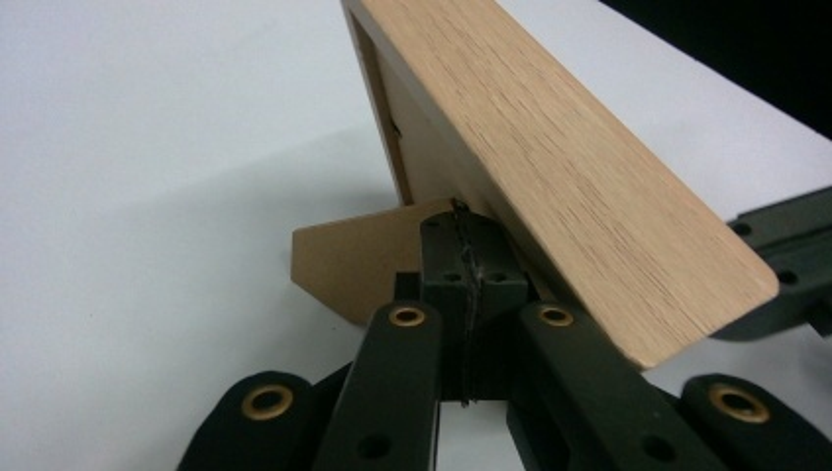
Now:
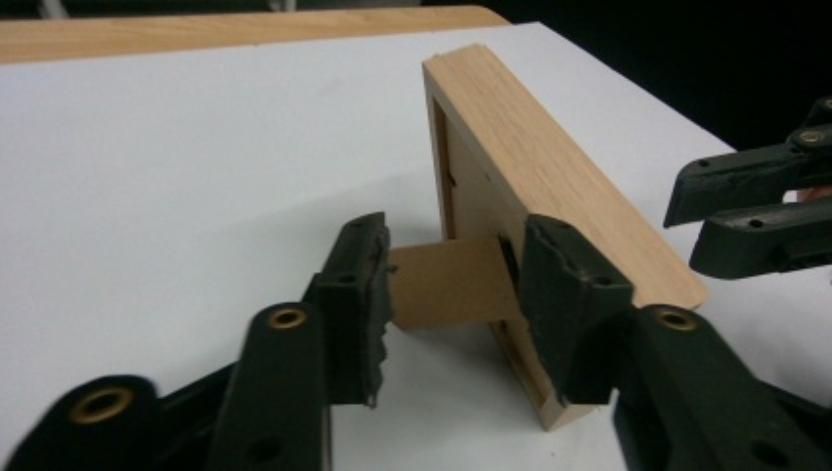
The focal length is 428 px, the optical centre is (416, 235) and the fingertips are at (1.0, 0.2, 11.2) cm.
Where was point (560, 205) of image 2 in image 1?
[530, 148]
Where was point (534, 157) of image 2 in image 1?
[490, 81]
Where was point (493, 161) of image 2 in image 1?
[431, 93]
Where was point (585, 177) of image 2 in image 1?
[569, 109]
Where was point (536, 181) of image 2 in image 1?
[494, 116]
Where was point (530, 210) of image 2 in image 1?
[485, 162]
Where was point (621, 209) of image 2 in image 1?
[624, 147]
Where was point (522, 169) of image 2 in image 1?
[472, 99]
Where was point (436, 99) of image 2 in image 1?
[358, 13]
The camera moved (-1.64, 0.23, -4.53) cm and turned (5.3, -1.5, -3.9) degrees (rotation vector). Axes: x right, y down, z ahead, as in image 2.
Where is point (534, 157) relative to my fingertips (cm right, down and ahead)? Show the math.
In image 1: (490, 81)
Lens distortion: small
With the camera's turn undone = (490, 81) rotated by (-5.3, 1.5, 3.9) degrees = (508, 129)
Shift in y = 129 − 157 = -28 px
Pixels from centre = 129 − 235 = -106 px
Depth = (focal length × move down − pixels from centre × move ahead) / shift = (428 × 0.23 − (-106) × (-4.53)) / (-28) = (98.44 − 480.18) / (-28) = -381.74 / (-28) = 13.6 cm
Right of the camera = (x − centre x) × depth / focal length = (534 − 416) × 13.6 / 428 = 3.7 cm
Down from the camera = (y − centre y) × depth / focal length = (157 − 235) × 13.6 / 428 = -2.5 cm
Offset = (right, down, depth) − fingertips = (3.7, -2.5, 13.6) − (1.0, 0.2, 11.2) = (2.7, -2.7, 2.4) cm
Is that point where the fingertips would close? no
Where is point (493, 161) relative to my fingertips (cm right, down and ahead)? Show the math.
In image 1: (431, 93)
Lens distortion: small
With the camera's turn undone = (431, 93) rotated by (-5.3, 1.5, 3.9) degrees = (450, 137)
Shift in x = 450 − 493 = -43 px
Pixels from centre = 450 − 416 = 34 px
Depth = (focal length × move right − pixels from centre × move ahead) / shift = (428 × (-1.64) − 34 × (-4.53)) / (-43) = (-701.92 − (-154.02)) / (-43) = -547.9 / (-43) = 12.7 cm
Right of the camera = (x − centre x) × depth / focal length = (493 − 416) × 12.7 / 428 = 2.3 cm
Down from the camera = (y − centre y) × depth / focal length = (161 − 235) × 12.7 / 428 = -2.2 cm
Offset = (right, down, depth) − fingertips = (2.3, -2.2, 12.7) − (1.0, 0.2, 11.2) = (1.3, -2.4, 1.5) cm
Is that point where the fingertips would close? no
